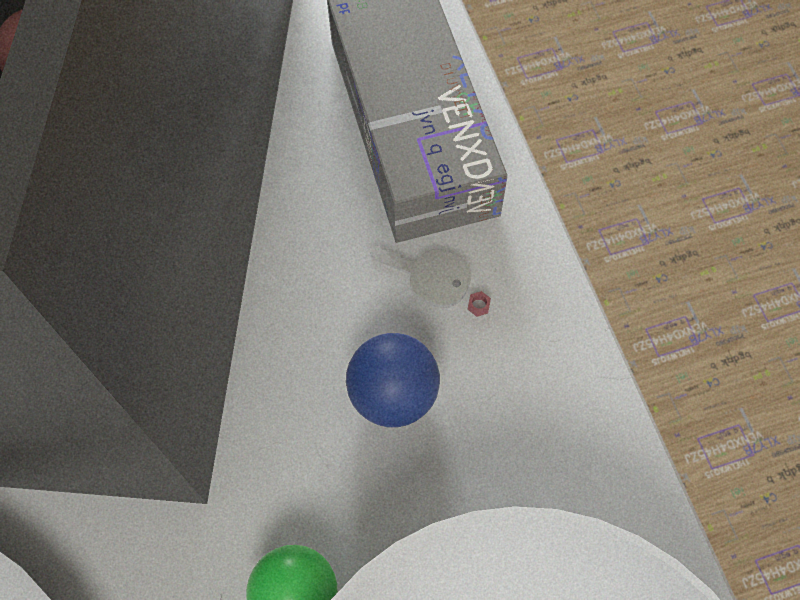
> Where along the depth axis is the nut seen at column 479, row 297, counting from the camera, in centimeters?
43.6
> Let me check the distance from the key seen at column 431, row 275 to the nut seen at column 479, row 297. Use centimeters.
2.4
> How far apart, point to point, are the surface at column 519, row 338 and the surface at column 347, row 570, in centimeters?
12.7
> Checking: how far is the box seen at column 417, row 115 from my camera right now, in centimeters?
43.6
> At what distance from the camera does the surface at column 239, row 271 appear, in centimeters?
43.0
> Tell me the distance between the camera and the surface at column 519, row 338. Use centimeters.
43.0
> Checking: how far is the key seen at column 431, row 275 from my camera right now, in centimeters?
44.0
